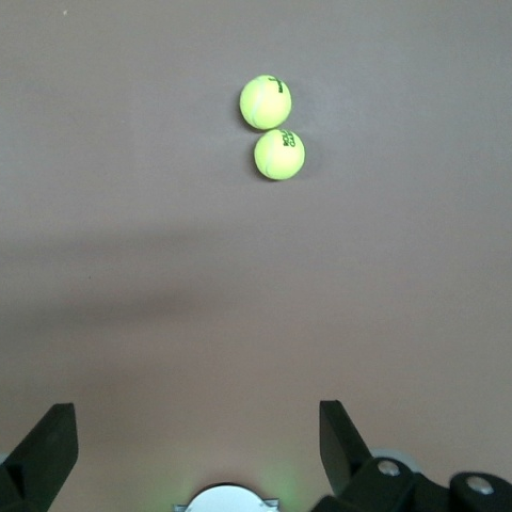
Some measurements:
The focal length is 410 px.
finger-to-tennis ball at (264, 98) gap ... 44.5 cm
